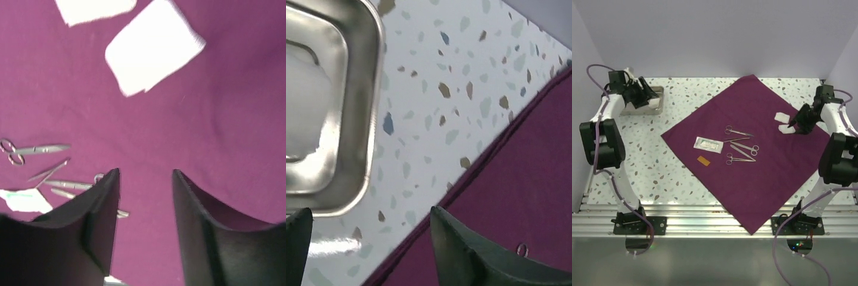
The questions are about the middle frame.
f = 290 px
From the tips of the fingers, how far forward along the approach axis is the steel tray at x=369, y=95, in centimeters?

about 10.6 cm

